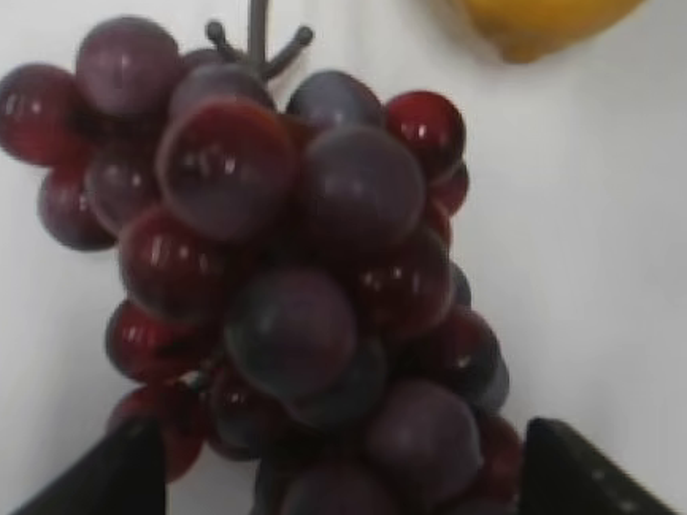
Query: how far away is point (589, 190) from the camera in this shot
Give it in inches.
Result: 7.4 inches
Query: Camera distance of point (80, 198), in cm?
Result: 14.2 centimetres
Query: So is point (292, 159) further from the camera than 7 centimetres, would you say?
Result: yes
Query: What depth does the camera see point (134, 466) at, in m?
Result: 0.100 metres
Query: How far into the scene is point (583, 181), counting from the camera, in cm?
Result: 18.8 centimetres
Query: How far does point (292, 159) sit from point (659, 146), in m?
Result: 0.119 metres
